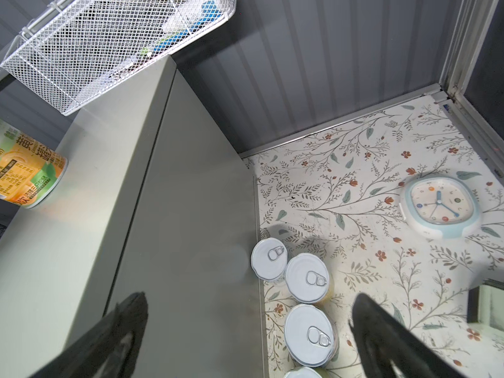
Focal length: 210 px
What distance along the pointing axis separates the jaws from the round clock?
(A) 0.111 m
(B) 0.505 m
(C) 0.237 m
(C) 0.237 m
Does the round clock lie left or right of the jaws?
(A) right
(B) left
(A) right
